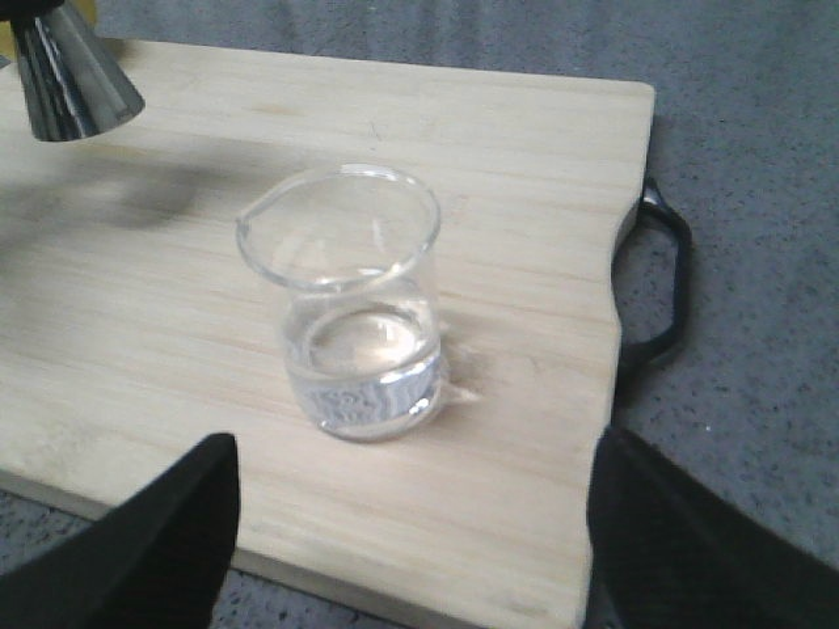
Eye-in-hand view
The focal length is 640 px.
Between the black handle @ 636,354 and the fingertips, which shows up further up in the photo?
the black handle @ 636,354

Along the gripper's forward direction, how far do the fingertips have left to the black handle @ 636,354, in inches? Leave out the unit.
3.3

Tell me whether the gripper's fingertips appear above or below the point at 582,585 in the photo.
above

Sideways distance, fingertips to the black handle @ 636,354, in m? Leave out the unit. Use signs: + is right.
+0.067

